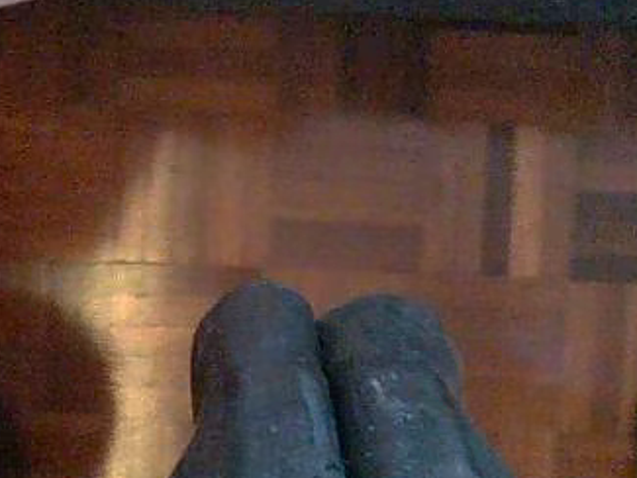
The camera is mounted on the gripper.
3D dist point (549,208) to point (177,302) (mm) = 322
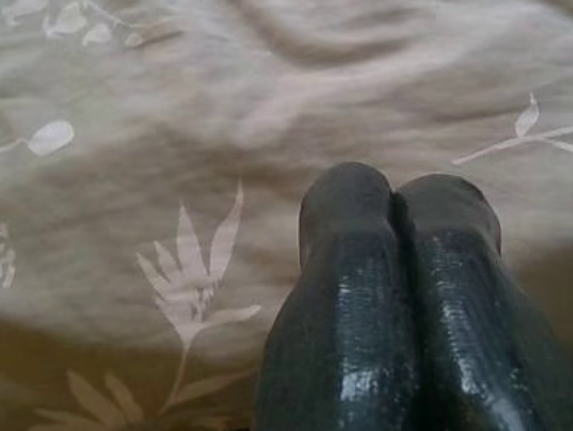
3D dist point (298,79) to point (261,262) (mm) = 91
